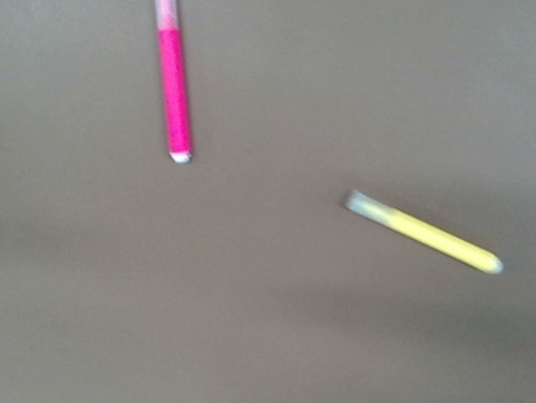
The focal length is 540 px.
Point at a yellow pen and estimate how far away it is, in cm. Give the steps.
Position in the image: (361, 204)
Edge pixels: (347, 198), (501, 268)
Span in pixels = √((501 − 347)² + (268 − 198)²) = 169 px
Physical span ≈ 14.0 cm
Depth = focal length × physical span / span in pixels = 540 × 14.0 / 169 = 44.7 cm
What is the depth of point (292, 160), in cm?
41.8
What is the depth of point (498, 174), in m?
0.411
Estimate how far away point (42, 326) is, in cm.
47.6
